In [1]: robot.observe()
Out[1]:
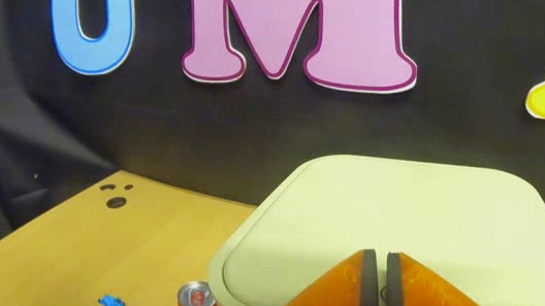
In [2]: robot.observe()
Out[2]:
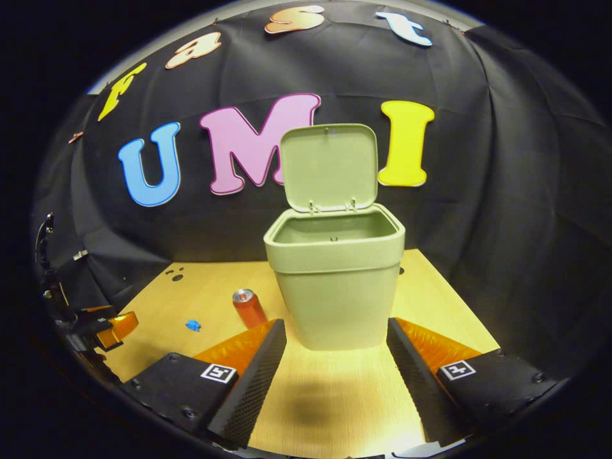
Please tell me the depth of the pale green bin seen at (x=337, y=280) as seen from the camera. Approximately 27.0 cm.
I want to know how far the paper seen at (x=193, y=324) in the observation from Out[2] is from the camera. Approximately 45.9 cm.
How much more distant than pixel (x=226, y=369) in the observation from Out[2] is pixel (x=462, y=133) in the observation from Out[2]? Approximately 34.5 cm.
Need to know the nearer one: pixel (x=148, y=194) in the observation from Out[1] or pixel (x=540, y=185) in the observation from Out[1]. Pixel (x=540, y=185) in the observation from Out[1].
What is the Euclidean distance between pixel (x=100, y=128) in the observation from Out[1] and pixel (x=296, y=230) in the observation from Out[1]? Approximately 72.9 cm.
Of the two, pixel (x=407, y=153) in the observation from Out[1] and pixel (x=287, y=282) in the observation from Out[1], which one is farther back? Pixel (x=407, y=153) in the observation from Out[1].
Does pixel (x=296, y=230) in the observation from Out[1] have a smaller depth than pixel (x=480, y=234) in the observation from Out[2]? Yes.
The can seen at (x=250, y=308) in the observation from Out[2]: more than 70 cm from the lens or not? No.
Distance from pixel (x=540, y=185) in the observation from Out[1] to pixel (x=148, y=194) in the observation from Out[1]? Approximately 84.1 cm.
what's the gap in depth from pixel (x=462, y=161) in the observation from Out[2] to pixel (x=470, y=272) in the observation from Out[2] Approximately 10.8 cm.
